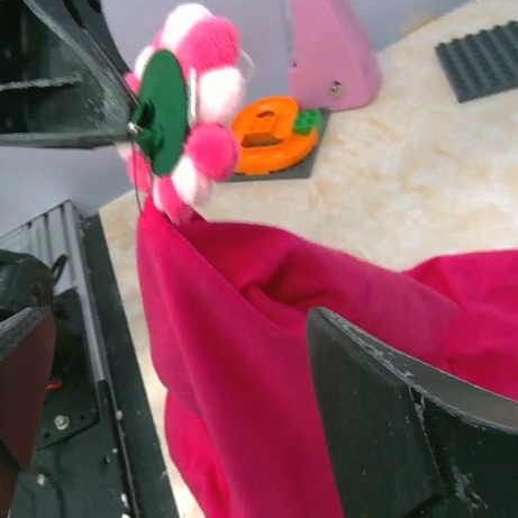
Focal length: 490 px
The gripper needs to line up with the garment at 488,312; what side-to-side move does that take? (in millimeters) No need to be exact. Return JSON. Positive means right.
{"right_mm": 226}
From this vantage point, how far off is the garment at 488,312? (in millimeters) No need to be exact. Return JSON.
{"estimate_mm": 357}
